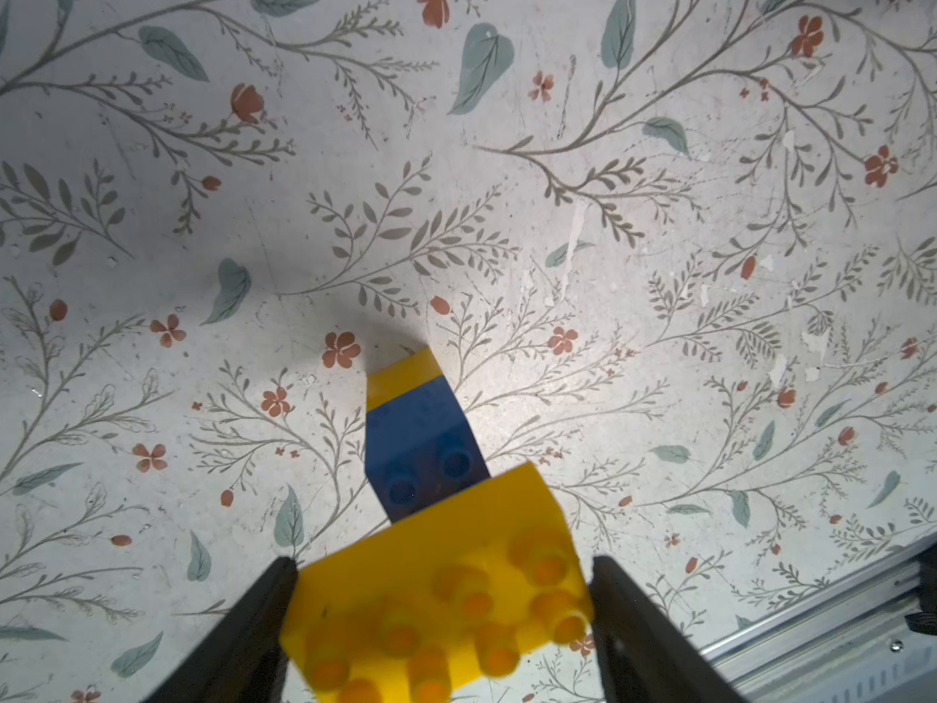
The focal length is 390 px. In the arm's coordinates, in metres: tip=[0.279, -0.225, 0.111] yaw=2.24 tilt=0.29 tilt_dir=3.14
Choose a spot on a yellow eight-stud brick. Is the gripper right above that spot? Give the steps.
Yellow eight-stud brick: pixel (443, 598)
Spot straight below the gripper: (439, 576)
Gap right in the image ≈ -0.001 m
Gap up in the image ≈ 0.006 m, after correcting for the viewing angle (in raw pixels, the point is below the landing spot)
Image right, in the arm's axes = (cos(yaw), sin(yaw)) = (cos(2.24), sin(2.24)) = (-0.620, 0.784)
Image up, in the arm's axes = (-sin(yaw), cos(yaw)) = (-0.784, -0.620)
Move = gap right × image right + gap up × image up = -0.001 × (-0.620, 0.784) + 0.006 × (-0.784, -0.620) = (-0.004, -0.005) m
Target = tip + move = (0.279, -0.225) + (-0.004, -0.005) = (0.275, -0.230) m
Distance to move = √((-0.004)² + (-0.005)²) = 0.006 m
Lined up (within 0.02 m)? 0.006 < 0.02, so yes
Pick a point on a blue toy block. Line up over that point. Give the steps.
Blue toy block: pixel (420, 441)
Spot straight below the gripper: (439, 576)
Gap right in the image ≈ 0.000 m
Gap up in the image ≈ 0.022 m
Image right, in the arm's axes = (cos(yaw), sin(yaw)) = (cos(2.24), sin(2.24)) = (-0.620, 0.784)
Image up, in the arm's axes = (-sin(yaw), cos(yaw)) = (-0.784, -0.620)
Move = gap right × image right + gap up × image up = 0.000 × (-0.620, 0.784) + 0.022 × (-0.784, -0.620) = (-0.017, -0.014) m
Target = tip + move = (0.279, -0.225) + (-0.017, -0.014) = (0.262, -0.239) m
Distance to move = √((-0.017)² + (-0.014)²) = 0.022 m
Lined up already (within 0.02 m)? 0.022 ≥ 0.02, so no
